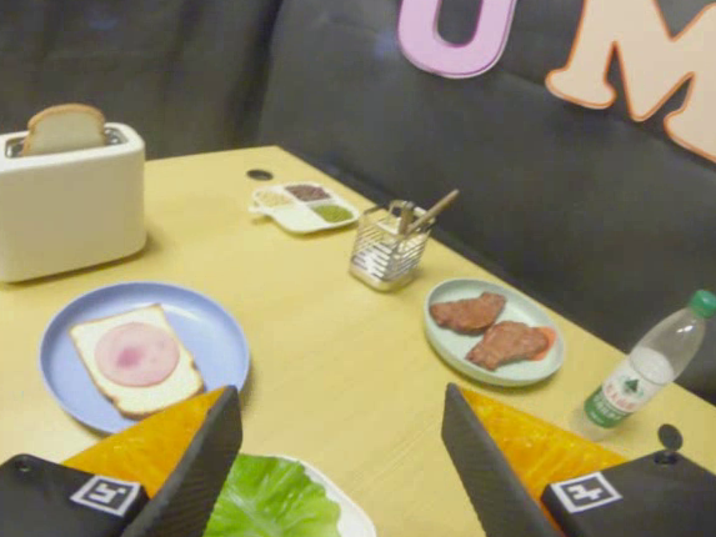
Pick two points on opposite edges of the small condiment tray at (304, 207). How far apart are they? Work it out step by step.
Real size ≈ 19.3 cm
Edge pixels: (250, 207), (356, 207)
Size in the image = 356 − 250 = 106 px
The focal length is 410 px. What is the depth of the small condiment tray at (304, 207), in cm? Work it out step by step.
Distance from the camera = focal length × real size / size in the image = 410 × 19.3 / 106 = 74.7 cm
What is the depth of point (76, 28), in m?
0.644
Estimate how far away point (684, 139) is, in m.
0.444
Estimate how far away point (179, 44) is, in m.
0.831
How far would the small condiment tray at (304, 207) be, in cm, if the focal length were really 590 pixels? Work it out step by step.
Distance from the camera = focal length × real size / size in the image = 590 × 19.3 / 106 = 107.4 cm
